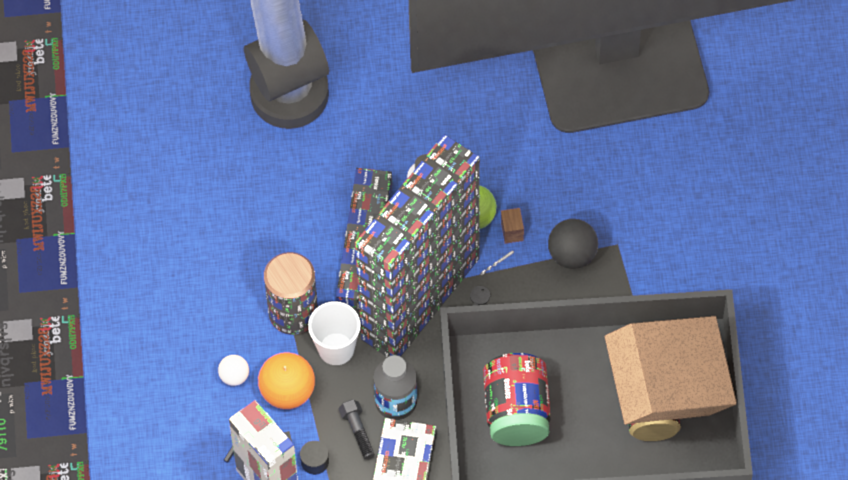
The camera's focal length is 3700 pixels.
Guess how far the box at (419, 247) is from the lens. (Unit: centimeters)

464 centimetres.

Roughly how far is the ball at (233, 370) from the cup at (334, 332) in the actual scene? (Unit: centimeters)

15 centimetres.

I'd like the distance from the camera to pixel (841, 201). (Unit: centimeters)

494 centimetres.

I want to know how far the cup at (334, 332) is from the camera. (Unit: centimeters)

485 centimetres.

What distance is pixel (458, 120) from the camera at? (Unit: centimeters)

500 centimetres.

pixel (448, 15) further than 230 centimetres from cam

Yes.

